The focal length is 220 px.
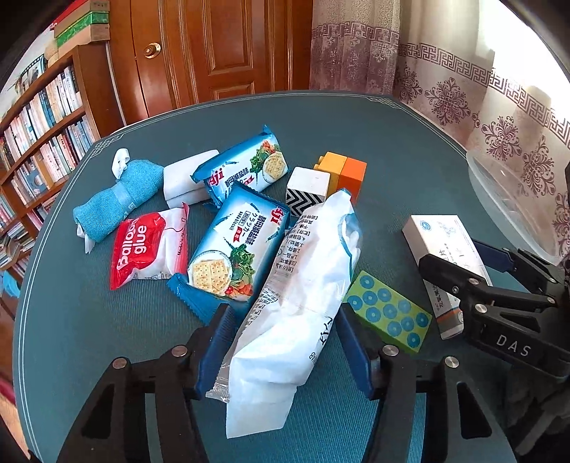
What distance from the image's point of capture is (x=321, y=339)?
0.09 m

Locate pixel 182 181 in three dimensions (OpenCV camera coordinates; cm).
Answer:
(-8.8, -5.9, 16.5)

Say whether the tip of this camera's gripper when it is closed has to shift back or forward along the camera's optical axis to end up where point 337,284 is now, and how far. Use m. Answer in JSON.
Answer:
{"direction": "back", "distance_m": 0.033}

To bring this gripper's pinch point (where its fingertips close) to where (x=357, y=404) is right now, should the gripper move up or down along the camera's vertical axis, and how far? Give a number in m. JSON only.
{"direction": "down", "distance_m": 0.053}

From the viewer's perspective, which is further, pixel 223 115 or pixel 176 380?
pixel 223 115

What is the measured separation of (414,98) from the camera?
1.314 feet

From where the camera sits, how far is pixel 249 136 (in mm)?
262

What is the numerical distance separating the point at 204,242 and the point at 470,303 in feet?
0.52

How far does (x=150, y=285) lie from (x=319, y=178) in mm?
152

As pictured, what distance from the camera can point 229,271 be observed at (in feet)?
0.41

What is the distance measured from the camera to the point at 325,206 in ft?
0.36

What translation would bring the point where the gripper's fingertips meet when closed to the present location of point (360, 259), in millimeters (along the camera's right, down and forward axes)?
(54, -28, 26)

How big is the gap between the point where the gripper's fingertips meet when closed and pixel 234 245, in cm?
5.0

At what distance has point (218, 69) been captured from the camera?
2.038 feet

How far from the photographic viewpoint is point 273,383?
0.253ft

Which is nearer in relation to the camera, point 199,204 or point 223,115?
point 199,204

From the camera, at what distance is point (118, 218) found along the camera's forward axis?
0.523ft

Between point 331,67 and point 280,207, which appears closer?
point 280,207

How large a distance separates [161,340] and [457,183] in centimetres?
36.7

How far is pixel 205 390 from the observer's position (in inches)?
2.41

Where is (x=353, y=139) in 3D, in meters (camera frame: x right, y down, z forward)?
(0.091, -0.153, 0.265)

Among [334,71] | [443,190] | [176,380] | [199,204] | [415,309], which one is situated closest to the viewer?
[176,380]

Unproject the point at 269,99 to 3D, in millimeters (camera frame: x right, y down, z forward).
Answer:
(-34, -295, 355)

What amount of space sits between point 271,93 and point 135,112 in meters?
0.72

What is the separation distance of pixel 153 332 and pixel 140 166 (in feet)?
0.51

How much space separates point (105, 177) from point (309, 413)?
362mm

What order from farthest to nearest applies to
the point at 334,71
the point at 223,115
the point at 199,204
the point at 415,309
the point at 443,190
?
the point at 334,71 > the point at 223,115 > the point at 443,190 > the point at 199,204 > the point at 415,309
